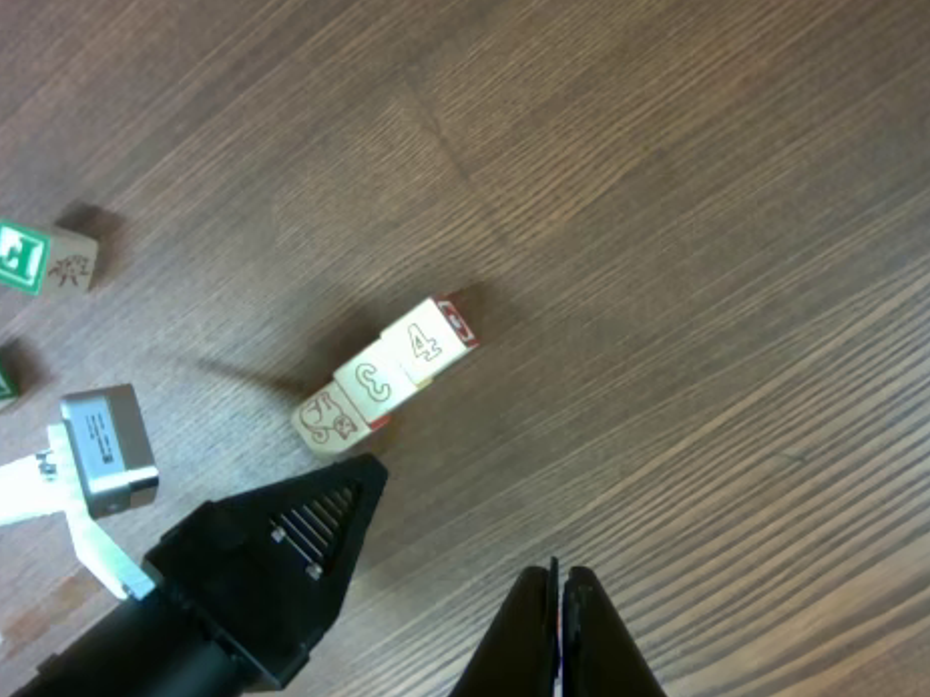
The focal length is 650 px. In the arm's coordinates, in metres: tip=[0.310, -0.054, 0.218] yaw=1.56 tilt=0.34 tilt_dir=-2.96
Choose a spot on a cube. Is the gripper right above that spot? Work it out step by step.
Cube: pixel (39, 258)
Where the gripper would land: (592, 384)
Offset right in the image: about -0.266 m
Offset up in the image: about 0.061 m
Image right, in the arm's axes = (cos(yaw), sin(yaw)) = (cos(1.56), sin(1.56)) = (0.011, 1.000)
Image up, in the arm's axes = (-sin(yaw), cos(yaw)) = (-1.000, 0.011)
Move = offset right * image right + offset up * image up = -0.266 * (0.011, 1.000) + 0.061 * (-1.000, 0.011) = (-0.064, -0.265) m
Goal = tip + move = (0.310, -0.054) + (-0.064, -0.265) = (0.246, -0.319) m
Distance to move = sqrt((-0.064)^2 + (-0.265)^2) = 0.273 m
Lined up (within 0.02 m)? 0.273 >= 0.02, so no
